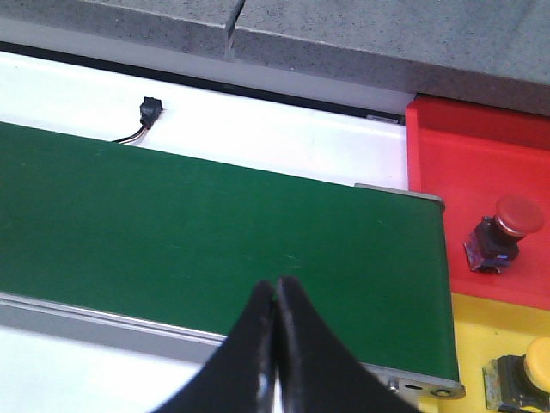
Poking the yellow button at (537,357) so it moves away from the image's vertical centre line: left or right side?
left
Which way must the camera pan, right or left, for the yellow button at (537,357) to arrive at the middle of the frame?
right
